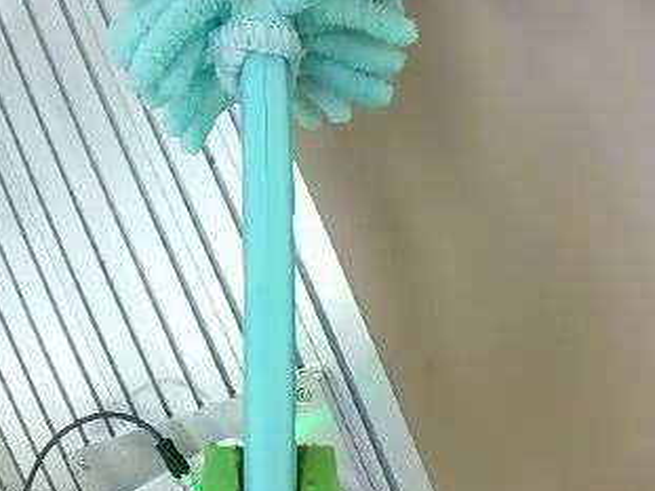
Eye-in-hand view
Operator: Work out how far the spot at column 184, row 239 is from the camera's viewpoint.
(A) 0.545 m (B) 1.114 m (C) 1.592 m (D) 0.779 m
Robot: A
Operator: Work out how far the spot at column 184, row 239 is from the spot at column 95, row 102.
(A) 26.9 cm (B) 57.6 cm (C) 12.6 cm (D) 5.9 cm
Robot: C
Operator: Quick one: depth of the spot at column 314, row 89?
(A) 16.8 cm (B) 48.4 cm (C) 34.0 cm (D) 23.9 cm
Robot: A
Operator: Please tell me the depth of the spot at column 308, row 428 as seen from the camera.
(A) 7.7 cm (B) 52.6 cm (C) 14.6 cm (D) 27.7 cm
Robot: B
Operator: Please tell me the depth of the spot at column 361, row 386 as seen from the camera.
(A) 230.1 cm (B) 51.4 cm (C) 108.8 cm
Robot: B
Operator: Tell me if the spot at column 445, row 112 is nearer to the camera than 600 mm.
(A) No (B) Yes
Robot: B
